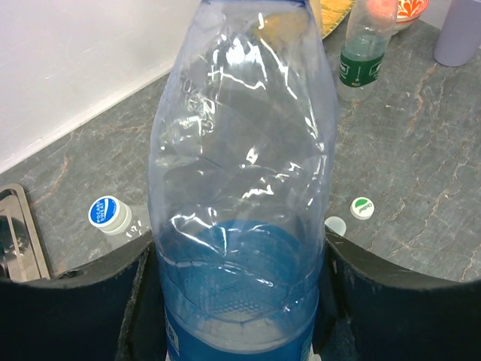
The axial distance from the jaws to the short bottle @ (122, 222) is 59 millimetres.
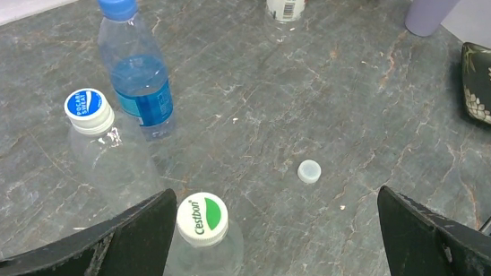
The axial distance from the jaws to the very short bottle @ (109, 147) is 112 millimetres.
